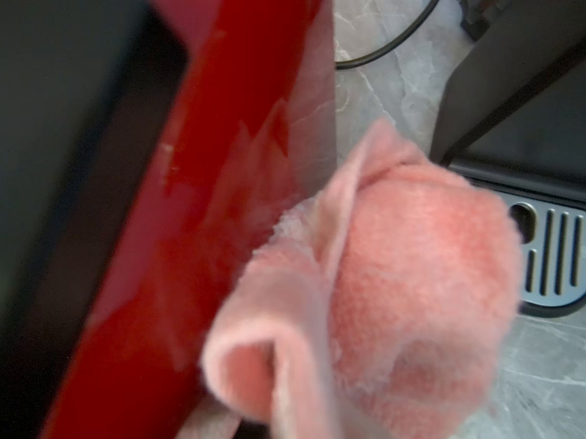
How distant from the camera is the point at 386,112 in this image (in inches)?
8.96

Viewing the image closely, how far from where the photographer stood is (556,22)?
4.06 inches

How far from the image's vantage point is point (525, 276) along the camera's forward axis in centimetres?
17.3

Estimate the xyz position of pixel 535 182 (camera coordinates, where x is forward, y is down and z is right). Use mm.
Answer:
(178, -26, 177)

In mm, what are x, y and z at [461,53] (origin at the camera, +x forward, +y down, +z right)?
(230, -147, 160)

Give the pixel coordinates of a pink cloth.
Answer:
[406, 285]

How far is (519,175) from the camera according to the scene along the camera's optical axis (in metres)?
0.179

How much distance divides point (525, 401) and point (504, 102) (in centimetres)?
20.0

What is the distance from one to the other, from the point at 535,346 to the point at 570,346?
2.4 centimetres

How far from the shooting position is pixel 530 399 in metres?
0.184

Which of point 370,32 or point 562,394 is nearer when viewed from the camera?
point 562,394

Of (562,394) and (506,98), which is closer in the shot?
(506,98)

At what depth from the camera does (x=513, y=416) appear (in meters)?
0.183

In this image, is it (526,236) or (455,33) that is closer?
(526,236)

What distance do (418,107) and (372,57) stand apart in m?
0.063

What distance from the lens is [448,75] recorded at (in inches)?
8.92

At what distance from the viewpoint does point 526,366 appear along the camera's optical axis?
0.187 meters

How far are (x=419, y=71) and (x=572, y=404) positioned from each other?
0.897ft
